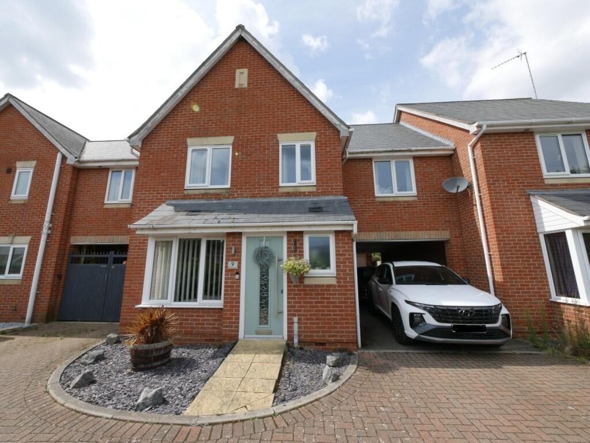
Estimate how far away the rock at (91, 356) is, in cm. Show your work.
Edges: (80, 359), (104, 355)
True span ≈ 41.6 cm
Span in the image = √((104 − 80)² + (359 − 355)²) = 24 px
Focal length ≈ 240 px
Depth = focal length × true span / span in the image = 240 × 41.6 / 24 = 416.0 cm
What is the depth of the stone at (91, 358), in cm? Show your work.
Edges: (81, 362), (104, 351)
True span ≈ 43.8 cm
Span in the image = √((104 − 81)² + (362 − 351)²) = 25 px
Depth = focal length × true span / span in the image = 240 × 43.8 / 25 = 420.5 cm
